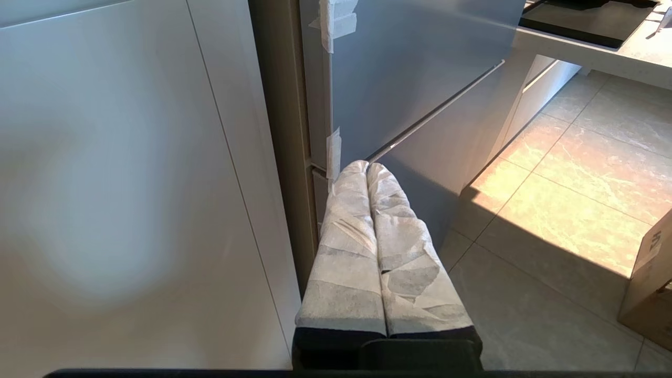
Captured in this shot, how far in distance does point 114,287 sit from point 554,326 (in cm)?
132.3

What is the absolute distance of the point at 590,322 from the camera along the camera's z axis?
1.175m

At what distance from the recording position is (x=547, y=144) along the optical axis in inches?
72.01

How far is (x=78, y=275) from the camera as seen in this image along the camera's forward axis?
13.71 inches

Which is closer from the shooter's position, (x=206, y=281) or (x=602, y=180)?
(x=206, y=281)

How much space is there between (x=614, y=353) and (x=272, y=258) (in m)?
1.211

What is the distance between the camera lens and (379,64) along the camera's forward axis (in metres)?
0.432

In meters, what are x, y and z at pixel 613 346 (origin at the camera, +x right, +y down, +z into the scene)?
(0.918, 0.512, 1.121)

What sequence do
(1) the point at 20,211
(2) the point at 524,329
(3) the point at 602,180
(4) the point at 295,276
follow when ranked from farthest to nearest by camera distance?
(3) the point at 602,180 > (2) the point at 524,329 > (4) the point at 295,276 > (1) the point at 20,211

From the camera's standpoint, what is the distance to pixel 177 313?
1.620 ft

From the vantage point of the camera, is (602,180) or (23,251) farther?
(602,180)

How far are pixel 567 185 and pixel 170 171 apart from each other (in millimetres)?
1798

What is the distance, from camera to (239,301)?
0.602m

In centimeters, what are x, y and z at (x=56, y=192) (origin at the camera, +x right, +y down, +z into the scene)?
(-24.3, 0.0, 29.5)

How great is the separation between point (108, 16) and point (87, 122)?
8.7cm

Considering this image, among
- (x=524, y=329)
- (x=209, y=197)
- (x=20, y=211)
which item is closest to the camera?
(x=20, y=211)

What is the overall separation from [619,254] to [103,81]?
5.722 ft

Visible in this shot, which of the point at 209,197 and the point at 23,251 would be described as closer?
the point at 23,251

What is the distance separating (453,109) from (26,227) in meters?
0.693

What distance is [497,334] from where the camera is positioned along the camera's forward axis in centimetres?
115.0

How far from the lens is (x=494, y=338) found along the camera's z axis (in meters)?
1.141

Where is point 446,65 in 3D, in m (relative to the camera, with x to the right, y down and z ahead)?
(0.189, -0.217, 0.584)

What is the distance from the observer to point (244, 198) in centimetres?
47.6
